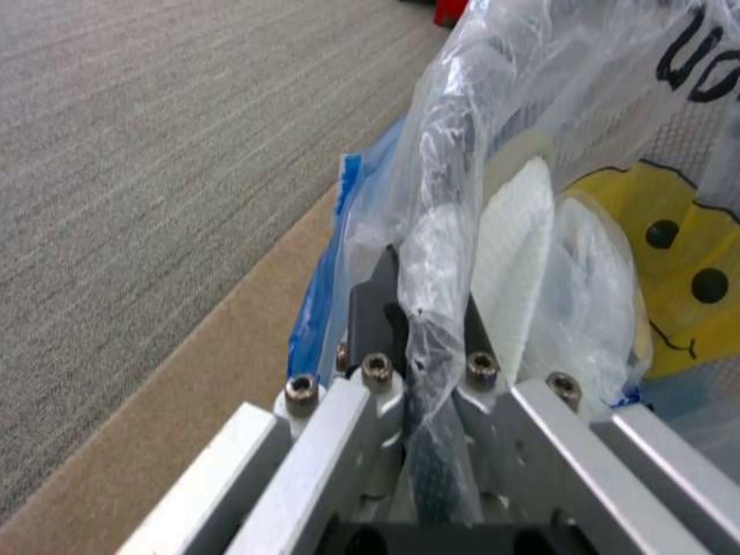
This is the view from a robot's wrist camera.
The spot at x=532, y=82 sits one hundred forty millimetres from the camera.
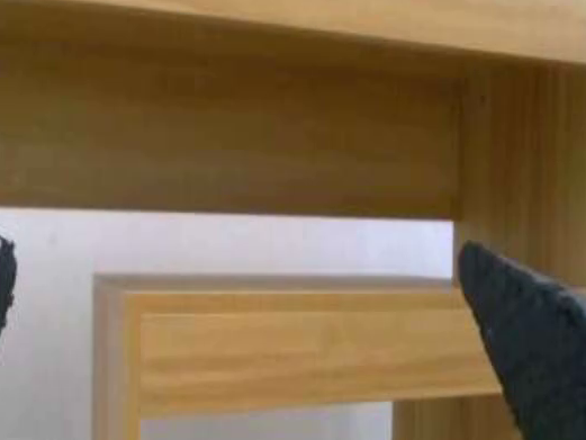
The spot at x=454, y=366 sits five hundred forty millimetres from the camera.
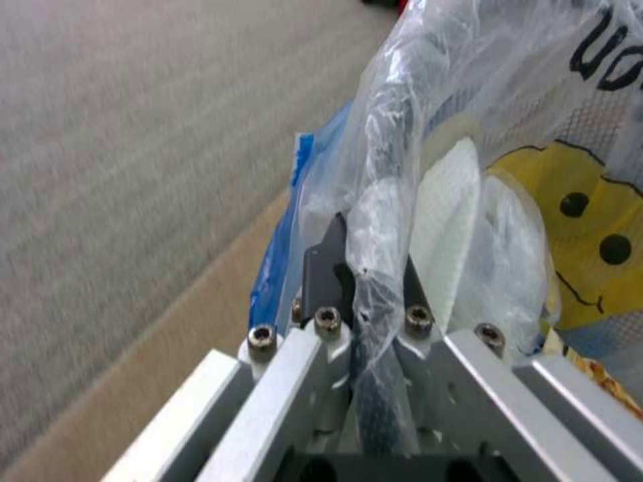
The spot at x=16, y=68 sits seven hundred twenty-eight millimetres from the camera.
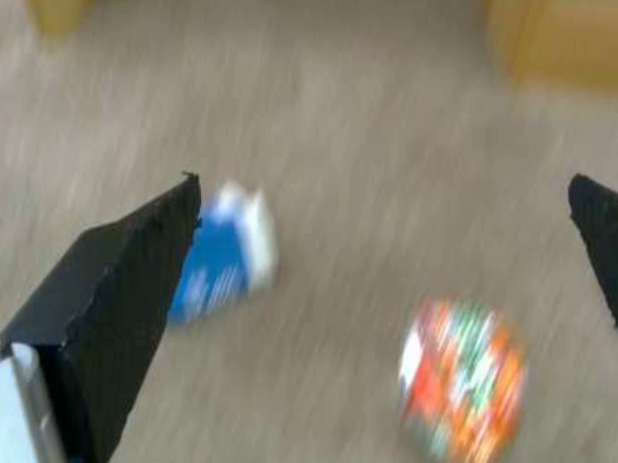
The spot at x=85, y=199 sits four hundred two millimetres from the camera.
